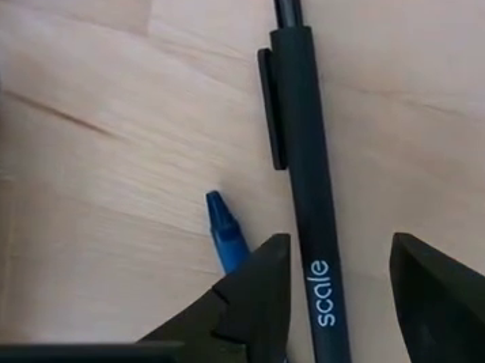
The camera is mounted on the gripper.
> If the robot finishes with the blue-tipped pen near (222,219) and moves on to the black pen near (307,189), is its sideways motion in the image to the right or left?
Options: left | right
right
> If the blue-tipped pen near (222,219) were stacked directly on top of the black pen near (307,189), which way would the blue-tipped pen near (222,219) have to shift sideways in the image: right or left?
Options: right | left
right
